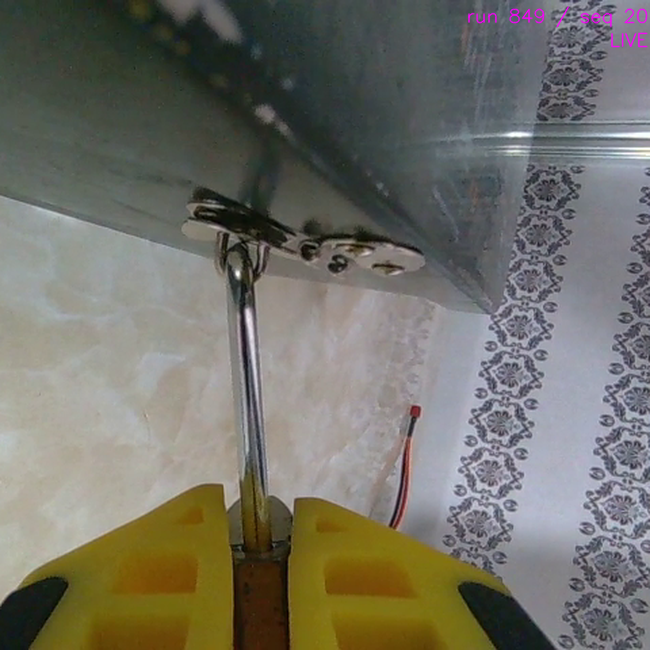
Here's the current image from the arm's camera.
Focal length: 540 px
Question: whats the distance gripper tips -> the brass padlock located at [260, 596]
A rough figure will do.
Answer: 2 cm

